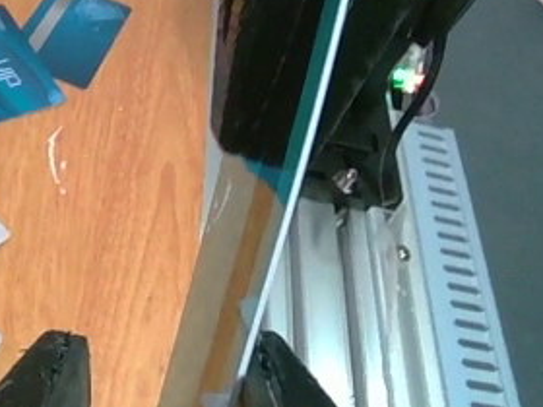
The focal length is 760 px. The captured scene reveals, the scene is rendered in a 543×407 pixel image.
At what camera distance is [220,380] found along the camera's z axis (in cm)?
9.9

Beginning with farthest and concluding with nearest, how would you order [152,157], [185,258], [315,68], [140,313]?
[152,157] > [185,258] > [140,313] > [315,68]

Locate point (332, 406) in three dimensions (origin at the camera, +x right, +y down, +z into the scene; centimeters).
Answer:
(0.5, 1.9, 7.7)

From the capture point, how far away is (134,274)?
37.2cm

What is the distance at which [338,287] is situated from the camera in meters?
0.412

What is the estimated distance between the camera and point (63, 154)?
0.396 m

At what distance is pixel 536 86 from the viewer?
22.55 inches

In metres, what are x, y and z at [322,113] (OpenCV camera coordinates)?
(0.006, -0.012, 0.100)

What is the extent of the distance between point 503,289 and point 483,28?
0.238 m

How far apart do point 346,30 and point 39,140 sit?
33.2cm

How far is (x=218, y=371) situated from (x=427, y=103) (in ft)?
1.464

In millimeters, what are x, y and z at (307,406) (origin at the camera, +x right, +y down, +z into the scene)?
(3, 19, 76)

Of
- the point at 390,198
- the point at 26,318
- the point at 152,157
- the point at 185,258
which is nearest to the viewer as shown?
the point at 26,318

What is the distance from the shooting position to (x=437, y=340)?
0.413 m

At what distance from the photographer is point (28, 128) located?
397 millimetres

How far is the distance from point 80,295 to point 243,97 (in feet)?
0.910

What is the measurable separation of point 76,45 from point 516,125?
299mm

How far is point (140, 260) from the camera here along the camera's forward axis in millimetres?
377

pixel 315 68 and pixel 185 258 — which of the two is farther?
pixel 185 258

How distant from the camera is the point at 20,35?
17.00 inches

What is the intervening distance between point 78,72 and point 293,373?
14.95 inches

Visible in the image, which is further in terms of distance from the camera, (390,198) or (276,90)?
(390,198)

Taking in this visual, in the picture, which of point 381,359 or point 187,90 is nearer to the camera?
point 381,359
